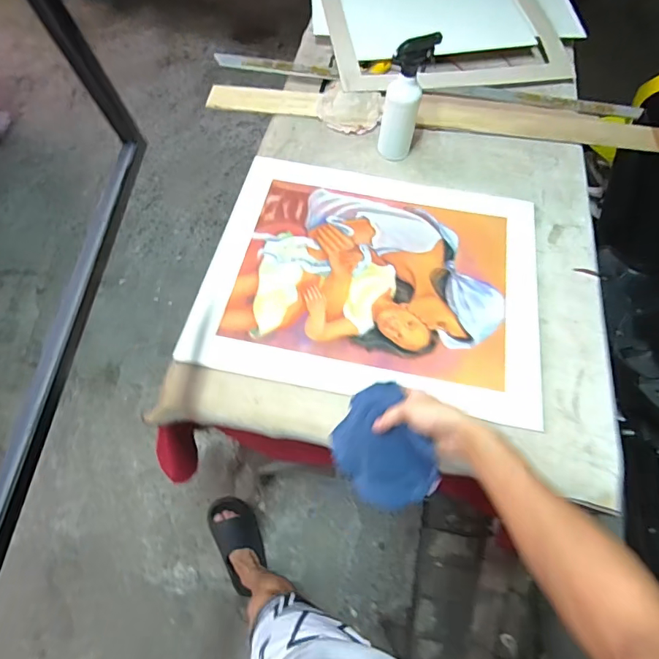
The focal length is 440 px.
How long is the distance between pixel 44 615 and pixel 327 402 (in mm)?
1106

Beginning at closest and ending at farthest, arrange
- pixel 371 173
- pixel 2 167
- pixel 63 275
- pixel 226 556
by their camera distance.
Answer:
pixel 371 173, pixel 226 556, pixel 63 275, pixel 2 167

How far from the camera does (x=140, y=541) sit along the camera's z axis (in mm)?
1274

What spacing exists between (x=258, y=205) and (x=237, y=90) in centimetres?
36.4

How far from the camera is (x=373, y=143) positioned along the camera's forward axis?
992mm

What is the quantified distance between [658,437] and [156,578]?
1338 millimetres

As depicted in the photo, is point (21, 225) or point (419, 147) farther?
point (21, 225)

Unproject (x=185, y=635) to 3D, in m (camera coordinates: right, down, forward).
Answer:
(-0.385, 0.822, 1.191)

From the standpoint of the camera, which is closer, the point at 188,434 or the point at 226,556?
the point at 188,434

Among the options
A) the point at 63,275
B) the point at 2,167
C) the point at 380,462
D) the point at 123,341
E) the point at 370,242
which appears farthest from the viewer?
the point at 2,167

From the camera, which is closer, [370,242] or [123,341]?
[370,242]

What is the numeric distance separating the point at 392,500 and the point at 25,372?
1.56 metres

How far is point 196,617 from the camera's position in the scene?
1208mm

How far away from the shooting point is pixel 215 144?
2.12 meters

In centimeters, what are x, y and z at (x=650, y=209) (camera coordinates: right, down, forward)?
(97.8, -36.6, 135.1)

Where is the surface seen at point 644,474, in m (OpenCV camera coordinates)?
(0.748, 0.345, 1.056)

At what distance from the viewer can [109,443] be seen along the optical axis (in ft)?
4.71

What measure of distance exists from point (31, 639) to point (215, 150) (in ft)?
6.30

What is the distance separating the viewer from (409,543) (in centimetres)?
128.1

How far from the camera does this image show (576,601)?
35.3cm

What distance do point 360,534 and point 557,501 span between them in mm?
1021

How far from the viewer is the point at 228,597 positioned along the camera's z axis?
1224mm

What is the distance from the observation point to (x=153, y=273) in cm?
174.3
